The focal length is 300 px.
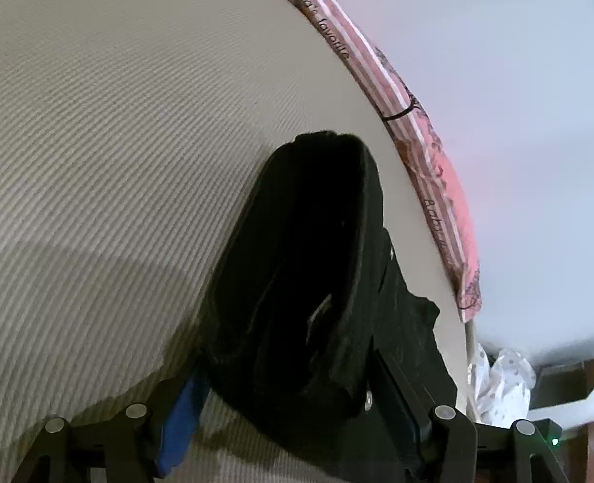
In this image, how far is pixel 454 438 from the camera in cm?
5.7

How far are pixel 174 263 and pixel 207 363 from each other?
46 mm

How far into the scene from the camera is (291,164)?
0.174 meters

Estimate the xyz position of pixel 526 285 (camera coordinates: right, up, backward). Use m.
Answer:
(0.839, -0.132, -0.846)

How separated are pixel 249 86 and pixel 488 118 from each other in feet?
1.977

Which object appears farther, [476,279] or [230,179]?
[476,279]

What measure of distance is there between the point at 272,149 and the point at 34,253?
16.6 cm

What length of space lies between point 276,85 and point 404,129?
297 mm

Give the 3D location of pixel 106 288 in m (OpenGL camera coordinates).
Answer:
(-0.072, -0.016, -0.096)

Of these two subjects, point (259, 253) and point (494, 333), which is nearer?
point (259, 253)

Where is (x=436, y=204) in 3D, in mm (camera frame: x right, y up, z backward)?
(272, 77, -538)

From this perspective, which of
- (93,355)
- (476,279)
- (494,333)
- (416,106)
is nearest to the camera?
(93,355)

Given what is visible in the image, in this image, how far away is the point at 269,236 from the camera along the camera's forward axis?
15.4cm

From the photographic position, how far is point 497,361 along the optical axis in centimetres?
112.1

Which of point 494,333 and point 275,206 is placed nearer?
point 275,206

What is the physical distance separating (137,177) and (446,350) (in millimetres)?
628

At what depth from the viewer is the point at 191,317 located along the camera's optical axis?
0.407 feet

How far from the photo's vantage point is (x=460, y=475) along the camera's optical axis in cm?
4.4

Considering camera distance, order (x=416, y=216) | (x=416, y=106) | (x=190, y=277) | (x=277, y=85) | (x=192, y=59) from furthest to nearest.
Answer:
(x=416, y=216)
(x=416, y=106)
(x=277, y=85)
(x=192, y=59)
(x=190, y=277)

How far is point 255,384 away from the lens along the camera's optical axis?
0.113 metres

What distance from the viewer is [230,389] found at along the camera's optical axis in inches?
4.37

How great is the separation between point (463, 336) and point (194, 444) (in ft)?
3.065

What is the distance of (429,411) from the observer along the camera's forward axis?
2.78 inches
